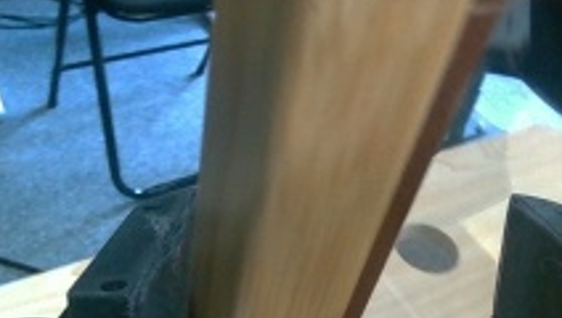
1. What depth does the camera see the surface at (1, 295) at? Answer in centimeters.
~33.8 cm.
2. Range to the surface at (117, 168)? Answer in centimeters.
~118.2 cm.
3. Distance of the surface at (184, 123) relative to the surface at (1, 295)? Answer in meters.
~1.114 m.
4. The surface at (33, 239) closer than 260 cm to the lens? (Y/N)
Y.
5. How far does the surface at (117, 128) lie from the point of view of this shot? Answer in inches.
~54.7 in.
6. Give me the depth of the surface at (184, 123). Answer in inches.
~56.6 in.
